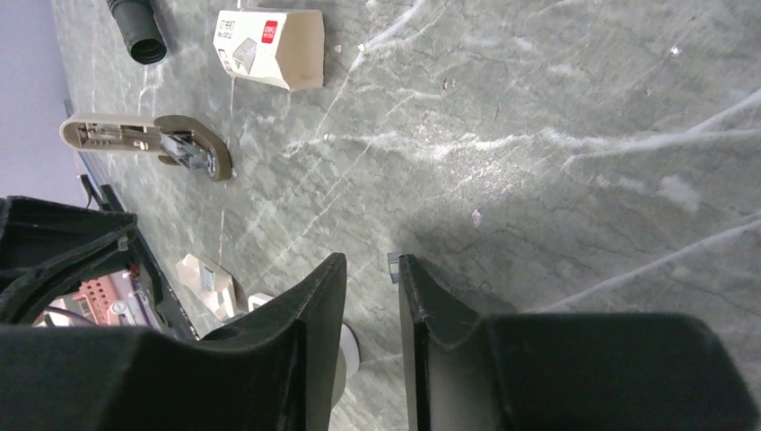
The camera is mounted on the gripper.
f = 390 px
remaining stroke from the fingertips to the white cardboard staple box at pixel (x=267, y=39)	6 cm.
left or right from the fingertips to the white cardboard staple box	Left.
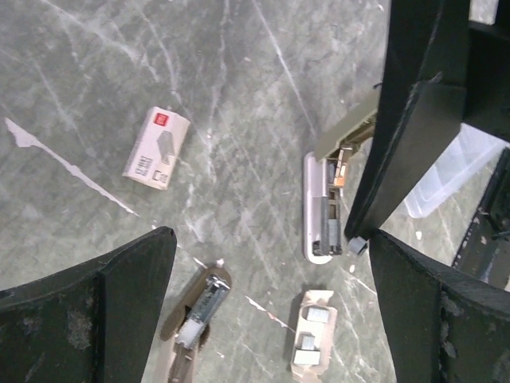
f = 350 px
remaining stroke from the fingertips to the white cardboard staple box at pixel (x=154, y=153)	9 cm.
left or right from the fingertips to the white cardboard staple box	Left.
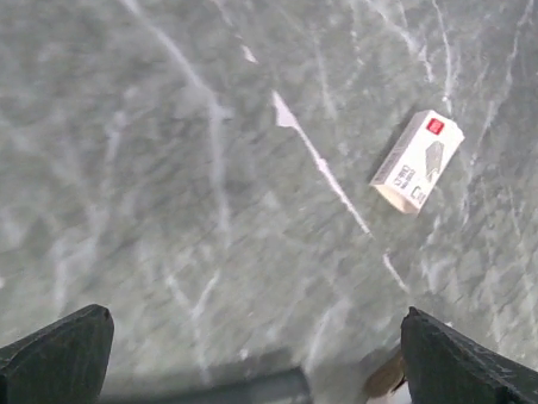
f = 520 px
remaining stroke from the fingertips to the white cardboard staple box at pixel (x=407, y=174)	14 cm.
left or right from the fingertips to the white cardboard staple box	Right.
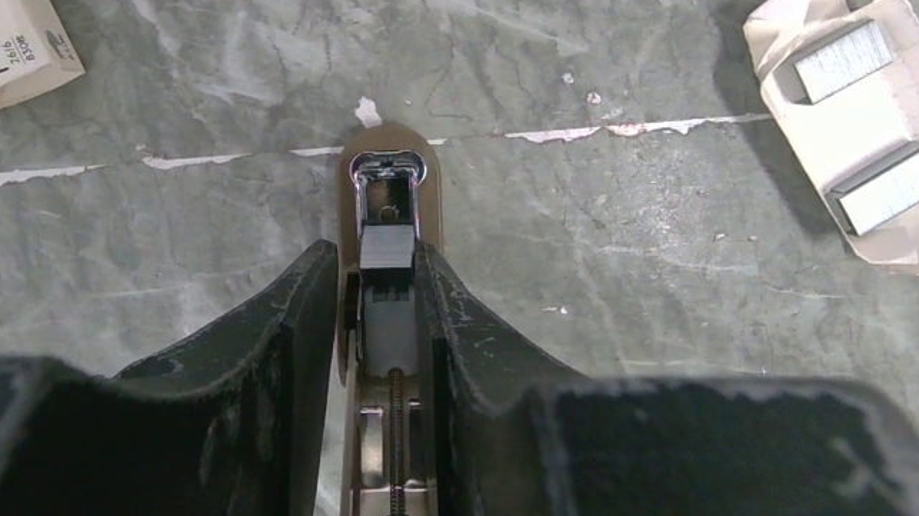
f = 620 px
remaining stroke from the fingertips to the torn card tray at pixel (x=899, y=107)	4 cm.
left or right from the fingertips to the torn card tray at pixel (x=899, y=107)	Right.
